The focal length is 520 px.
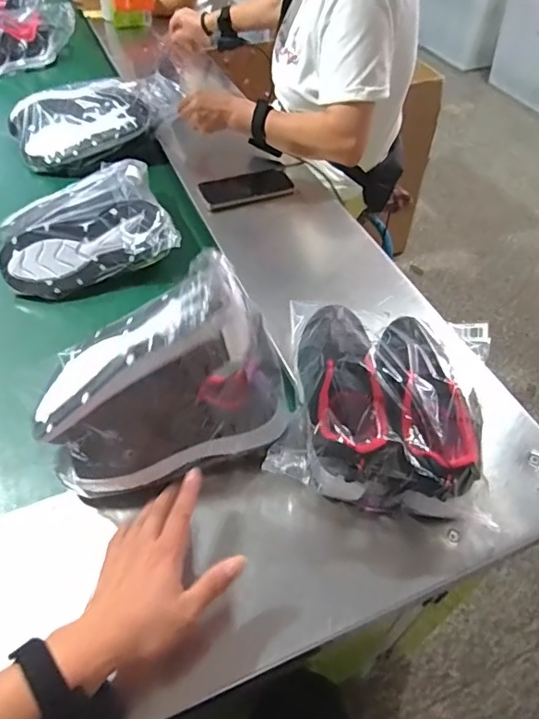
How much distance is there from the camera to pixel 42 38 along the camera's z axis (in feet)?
4.484

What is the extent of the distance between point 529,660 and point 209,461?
3.205 ft

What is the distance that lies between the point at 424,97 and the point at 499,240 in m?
0.714

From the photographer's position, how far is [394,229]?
181.1 centimetres

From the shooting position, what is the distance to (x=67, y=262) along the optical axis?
0.796m

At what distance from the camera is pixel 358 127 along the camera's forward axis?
0.895m

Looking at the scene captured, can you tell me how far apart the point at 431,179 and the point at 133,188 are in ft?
5.866

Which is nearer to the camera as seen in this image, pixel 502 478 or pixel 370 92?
pixel 502 478

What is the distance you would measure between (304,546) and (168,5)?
1656 mm

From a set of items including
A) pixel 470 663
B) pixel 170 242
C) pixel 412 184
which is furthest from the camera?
pixel 412 184

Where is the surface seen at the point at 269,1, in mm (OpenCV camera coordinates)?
(-1, -886, 1284)

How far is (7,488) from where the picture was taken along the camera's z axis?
0.604 metres

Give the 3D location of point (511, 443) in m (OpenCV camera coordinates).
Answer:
(0.286, 0.098, 0.611)

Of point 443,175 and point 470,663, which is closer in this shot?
point 470,663

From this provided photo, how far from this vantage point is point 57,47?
54.82 inches

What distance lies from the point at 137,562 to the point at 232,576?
0.276ft

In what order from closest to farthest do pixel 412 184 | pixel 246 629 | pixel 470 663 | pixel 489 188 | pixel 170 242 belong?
pixel 246 629 < pixel 170 242 < pixel 470 663 < pixel 412 184 < pixel 489 188

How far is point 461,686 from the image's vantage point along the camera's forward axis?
1.076 metres

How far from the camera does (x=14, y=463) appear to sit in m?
0.618

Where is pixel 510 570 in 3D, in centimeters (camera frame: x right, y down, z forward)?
(57.9, 50.6, 124.3)

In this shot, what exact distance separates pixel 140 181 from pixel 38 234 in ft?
0.619

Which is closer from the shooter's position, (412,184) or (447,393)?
(447,393)

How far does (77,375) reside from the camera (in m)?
0.544
